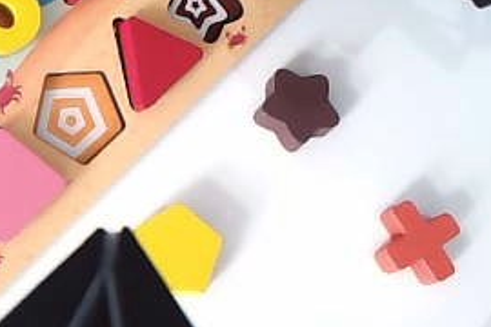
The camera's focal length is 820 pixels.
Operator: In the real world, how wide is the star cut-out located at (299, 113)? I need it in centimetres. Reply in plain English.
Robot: A grasp on the star cut-out located at (299, 113) requires a jaw opening of about 3.1 centimetres.
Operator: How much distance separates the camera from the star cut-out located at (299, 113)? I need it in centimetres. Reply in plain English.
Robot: From the lens, the star cut-out located at (299, 113) is about 33.6 centimetres away.
